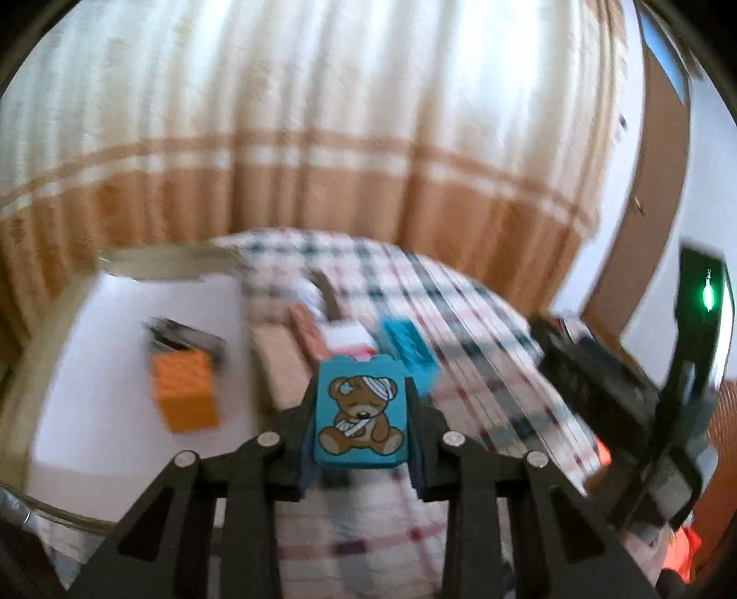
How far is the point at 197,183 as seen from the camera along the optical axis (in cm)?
43.7

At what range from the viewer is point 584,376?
0.10 meters

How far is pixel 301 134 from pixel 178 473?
485mm

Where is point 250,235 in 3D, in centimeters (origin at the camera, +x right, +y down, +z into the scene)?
(-17.1, -12.3, 40.2)

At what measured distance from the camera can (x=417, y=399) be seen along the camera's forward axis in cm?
9.7

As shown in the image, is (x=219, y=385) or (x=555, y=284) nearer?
(x=219, y=385)

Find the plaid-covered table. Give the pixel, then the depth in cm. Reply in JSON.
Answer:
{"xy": [484, 332], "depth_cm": 30.7}

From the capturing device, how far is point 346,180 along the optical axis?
456mm

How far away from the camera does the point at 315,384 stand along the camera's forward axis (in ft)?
0.33

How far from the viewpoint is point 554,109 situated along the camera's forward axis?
0.42m

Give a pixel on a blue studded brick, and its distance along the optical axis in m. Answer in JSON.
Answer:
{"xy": [408, 348], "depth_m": 0.217}

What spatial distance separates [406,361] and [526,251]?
599 millimetres

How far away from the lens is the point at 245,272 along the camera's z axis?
33.5cm

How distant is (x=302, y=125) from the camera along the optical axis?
0.39 m

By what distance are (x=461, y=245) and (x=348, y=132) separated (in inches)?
15.14

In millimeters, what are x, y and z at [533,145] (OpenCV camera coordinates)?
(429, -420, 508)

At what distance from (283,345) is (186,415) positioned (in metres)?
0.08

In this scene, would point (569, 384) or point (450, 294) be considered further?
point (450, 294)

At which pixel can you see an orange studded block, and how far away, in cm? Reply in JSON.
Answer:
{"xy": [184, 394], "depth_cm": 13.7}

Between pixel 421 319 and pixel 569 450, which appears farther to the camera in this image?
pixel 421 319

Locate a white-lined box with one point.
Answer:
(115,360)
